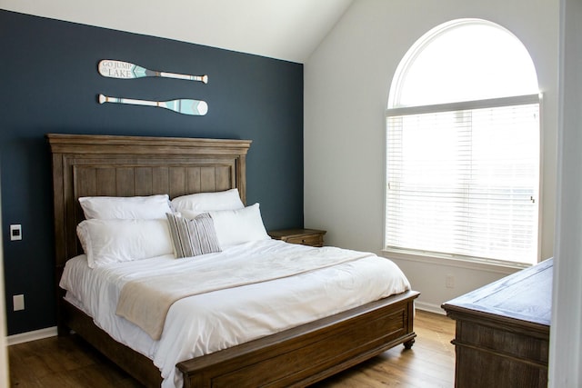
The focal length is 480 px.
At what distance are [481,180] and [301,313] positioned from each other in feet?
7.25

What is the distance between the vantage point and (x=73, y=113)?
3.89 metres

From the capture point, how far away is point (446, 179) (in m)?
4.41

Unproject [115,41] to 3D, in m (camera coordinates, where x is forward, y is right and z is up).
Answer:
(4.07, -1.48, 1.29)

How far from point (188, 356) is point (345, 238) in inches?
123

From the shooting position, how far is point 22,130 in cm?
365

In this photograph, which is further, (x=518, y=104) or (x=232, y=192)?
(x=232, y=192)

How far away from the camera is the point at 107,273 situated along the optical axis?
10.6 feet

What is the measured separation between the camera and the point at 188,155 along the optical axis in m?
4.50

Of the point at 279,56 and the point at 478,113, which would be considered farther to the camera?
the point at 279,56

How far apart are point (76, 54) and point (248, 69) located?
5.76ft

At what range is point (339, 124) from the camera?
17.1 ft

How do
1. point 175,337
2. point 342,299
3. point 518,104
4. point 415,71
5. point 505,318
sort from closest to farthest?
1. point 505,318
2. point 175,337
3. point 342,299
4. point 518,104
5. point 415,71

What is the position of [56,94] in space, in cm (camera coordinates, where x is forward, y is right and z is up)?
(380, -184, 79)

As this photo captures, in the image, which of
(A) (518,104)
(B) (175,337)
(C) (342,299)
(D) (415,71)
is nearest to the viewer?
(B) (175,337)

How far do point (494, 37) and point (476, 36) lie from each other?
16cm

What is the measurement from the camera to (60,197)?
12.3 ft

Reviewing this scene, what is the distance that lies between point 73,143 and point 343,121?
2.68 metres

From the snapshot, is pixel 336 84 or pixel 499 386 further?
pixel 336 84

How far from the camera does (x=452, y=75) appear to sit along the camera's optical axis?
4398 millimetres

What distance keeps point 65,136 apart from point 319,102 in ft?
8.95

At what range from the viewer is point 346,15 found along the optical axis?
5.05 m

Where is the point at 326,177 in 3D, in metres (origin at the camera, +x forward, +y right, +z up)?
(5.40, 0.39, 0.18)
